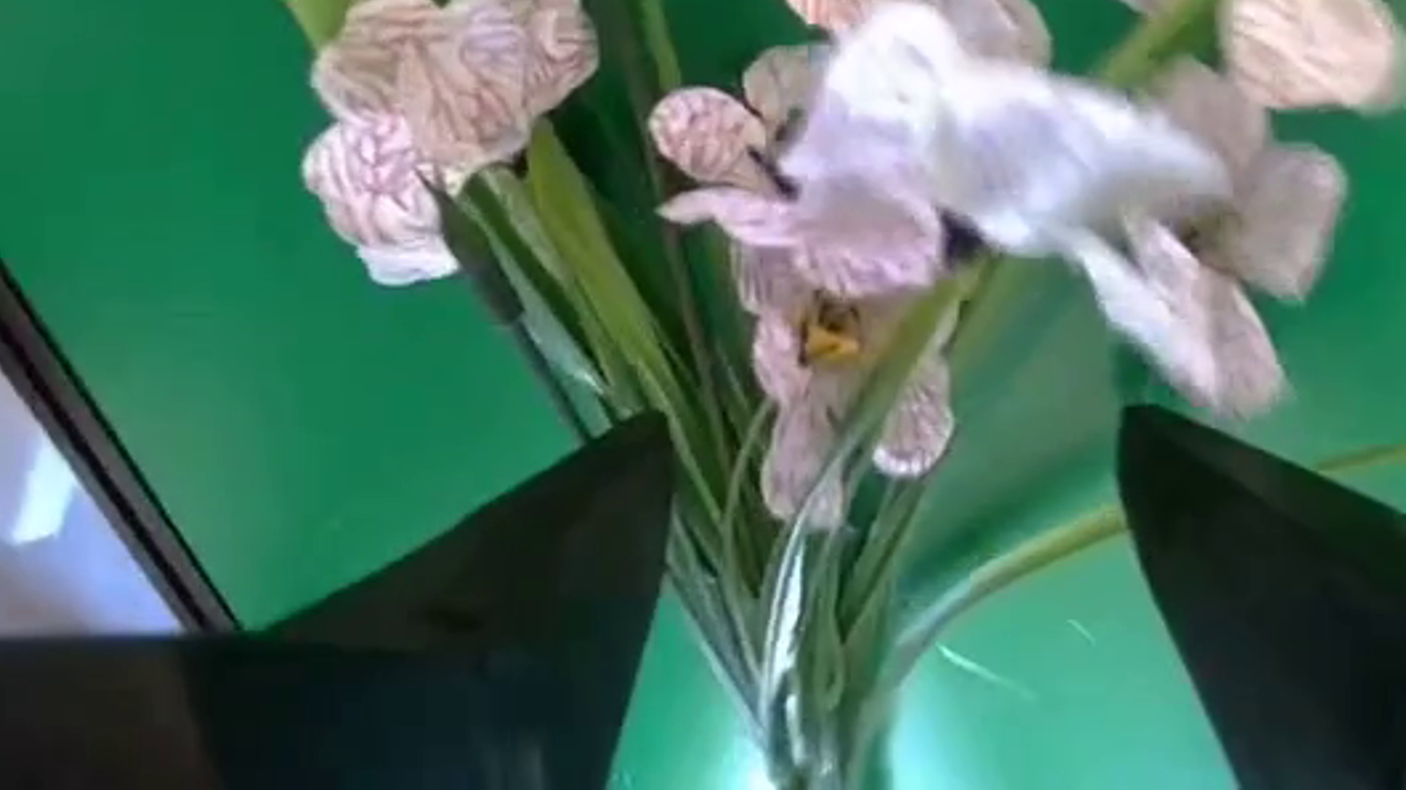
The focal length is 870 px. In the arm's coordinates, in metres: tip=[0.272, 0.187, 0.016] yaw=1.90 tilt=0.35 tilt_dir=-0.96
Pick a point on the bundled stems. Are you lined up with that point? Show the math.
Bundled stems: pixel (822, 605)
Spot straight below the gripper: (891, 455)
Error right in the image ≈ -0.008 m
Error up in the image ≈ -0.027 m
Image right, in the arm's axes = (cos(yaw), sin(yaw)) = (cos(1.90), sin(1.90)) = (-0.323, 0.946)
Image up, in the arm's axes = (-sin(yaw), cos(yaw)) = (-0.946, -0.323)
Move = error right × image right + error up × image up = -0.008 × (-0.323, 0.946) + (-0.027) × (-0.946, -0.323) = (0.028, 0.001) m
Goal = tip + move = (0.272, 0.187) + (0.028, 0.001) = (0.300, 0.188) m
Length of the move = √(0.028² + 0.001²) = 0.028 m
Lined up (within 0.02 m)? 0.028 ≥ 0.02, so no
